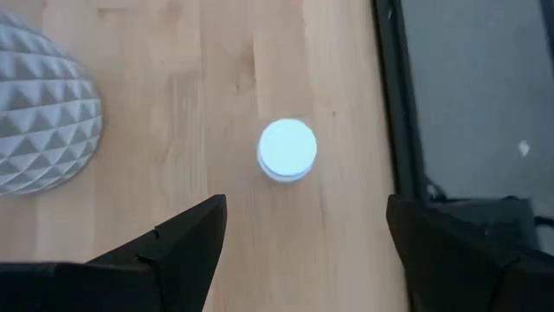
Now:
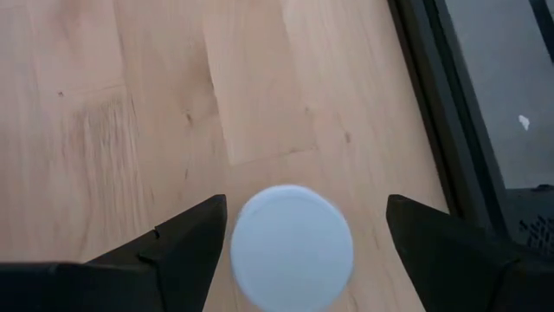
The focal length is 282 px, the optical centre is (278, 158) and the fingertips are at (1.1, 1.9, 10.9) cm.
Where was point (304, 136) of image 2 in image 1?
[306, 107]
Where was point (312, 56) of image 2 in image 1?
[319, 57]
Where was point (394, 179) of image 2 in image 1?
[359, 150]
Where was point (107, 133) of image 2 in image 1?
[186, 90]
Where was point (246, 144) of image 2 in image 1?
[270, 107]
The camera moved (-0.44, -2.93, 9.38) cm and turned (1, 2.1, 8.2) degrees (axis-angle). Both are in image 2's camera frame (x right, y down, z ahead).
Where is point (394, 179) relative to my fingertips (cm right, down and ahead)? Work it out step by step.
Match in image 1: (359, 150)
Lens distortion: small
With the camera's turn undone = (359, 150) rotated by (-1, -2.1, -8.2) degrees = (346, 144)
Disparity in x = 346 - 394 = -48 px
Pixels from centre = 346 - 278 = 68 px
Depth = (focal length * move right - pixels from centre * move ahead) / disparity = (282 * (-0.44) - 68 * 9.38) / (-48) = (-124.08 - 637.84) / (-48) = -761.92 / (-48) = 15.9 cm
Right of the camera = (x - centre x) * depth / focal length = (394 - 278) * 15.9 / 282 = 6.5 cm
Down from the camera = (y - centre y) * depth / focal length = (179 - 158) * 15.9 / 282 = 1.2 cm
From the fingertips = (right, down, depth) - fingertips = (6.5, 1.2, 15.9) - (1.1, 1.9, 10.9) = (5.4, -0.7, 5.0) cm
Between the fingers? no
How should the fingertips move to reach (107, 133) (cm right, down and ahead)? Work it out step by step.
Match in image 1: (186, 90)
Lens distortion: small
With the camera's turn undone = (186, 90) rotated by (-1, -2.1, -8.2) degrees = (166, 109)
Disparity in x = 166 - 107 = 59 px
Pixels from centre = 166 - 278 = -112 px
Depth = (focal length * move right - pixels from centre * move ahead) / disparity = (282 * (-0.44) - (-112) * 9.38) / 59 = (-124.08 - (-1050.56)) / 59 = 926.48 / 59 = 15.7 cm
Right of the camera = (x - centre x) * depth / focal length = (107 - 278) * 15.7 / 282 = -9.5 cm
Down from the camera = (y - centre y) * depth / focal length = (133 - 158) * 15.7 / 282 = -1.4 cm
From the fingertips = (right, down, depth) - fingertips = (-9.5, -1.4, 15.7) - (1.1, 1.9, 10.9) = (-10.6, -3.3, 4.8) cm
Between the fingers? no
